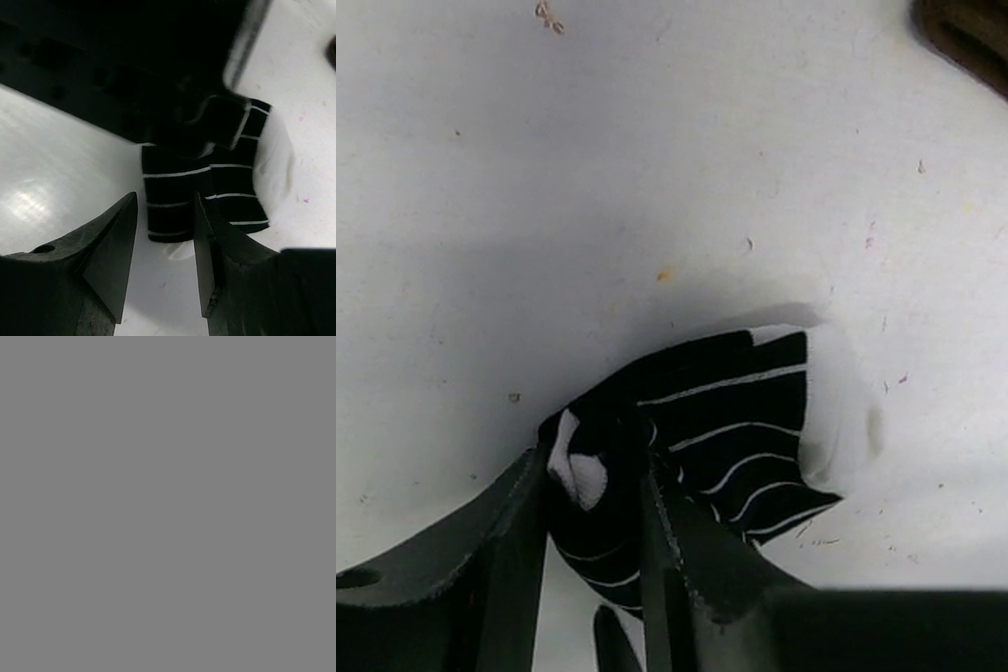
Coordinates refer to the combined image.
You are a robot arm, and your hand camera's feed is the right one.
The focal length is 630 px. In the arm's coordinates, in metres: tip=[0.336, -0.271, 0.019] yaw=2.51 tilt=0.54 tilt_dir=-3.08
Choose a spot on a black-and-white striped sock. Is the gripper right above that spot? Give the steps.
Black-and-white striped sock: pixel (725, 434)
Where the gripper would land: (593, 464)
Offset right in the picture ≈ 0.033 m
Offset up in the picture ≈ 0.002 m
Picture right, in the arm's axes = (cos(yaw), sin(yaw)) = (cos(2.51), sin(2.51)) = (-0.807, 0.590)
Picture up, in the arm's axes = (-sin(yaw), cos(yaw)) = (-0.590, -0.807)
Move = offset right · picture right + offset up · picture up = 0.033 · (-0.807, 0.590) + 0.002 · (-0.590, -0.807) = (-0.028, 0.018) m
Goal = tip + move = (0.336, -0.271) + (-0.028, 0.018) = (0.308, -0.253) m
Distance to move = √((-0.028)² + 0.018²) = 0.033 m
Lined up (within 0.02 m)? 0.033 ≥ 0.02, so no
